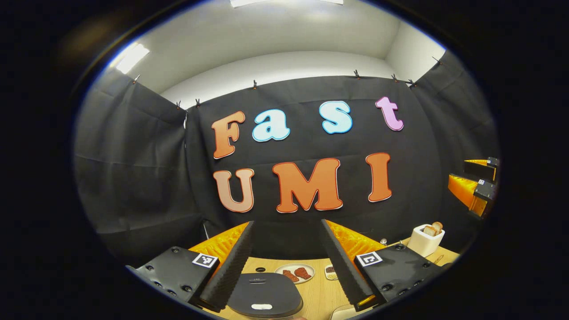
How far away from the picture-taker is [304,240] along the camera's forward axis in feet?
2.256

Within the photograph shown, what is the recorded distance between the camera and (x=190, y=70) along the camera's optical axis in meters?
1.509

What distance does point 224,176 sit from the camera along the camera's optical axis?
34.28 inches

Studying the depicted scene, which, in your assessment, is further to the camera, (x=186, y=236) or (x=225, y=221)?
(x=225, y=221)

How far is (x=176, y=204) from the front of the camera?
723 mm

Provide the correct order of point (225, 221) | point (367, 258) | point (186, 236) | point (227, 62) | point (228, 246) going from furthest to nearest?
point (227, 62) → point (225, 221) → point (186, 236) → point (228, 246) → point (367, 258)

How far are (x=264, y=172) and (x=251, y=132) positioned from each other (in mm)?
311

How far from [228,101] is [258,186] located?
0.803 meters

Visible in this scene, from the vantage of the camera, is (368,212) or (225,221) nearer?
(368,212)

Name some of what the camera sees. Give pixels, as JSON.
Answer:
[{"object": "dark oval-lidded rice cooker", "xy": [264, 293]}]

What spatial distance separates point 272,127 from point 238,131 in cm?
24.4

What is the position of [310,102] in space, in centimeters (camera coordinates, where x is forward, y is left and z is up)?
(82.3, -16.8, 44.6)

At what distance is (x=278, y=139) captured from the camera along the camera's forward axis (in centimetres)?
80.9

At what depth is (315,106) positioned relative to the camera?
807mm

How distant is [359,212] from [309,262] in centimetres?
44.4

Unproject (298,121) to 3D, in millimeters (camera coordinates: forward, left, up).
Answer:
(808, -82, 282)

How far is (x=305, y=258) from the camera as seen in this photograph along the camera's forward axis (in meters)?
0.669

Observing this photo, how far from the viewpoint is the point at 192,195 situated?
2.996 ft
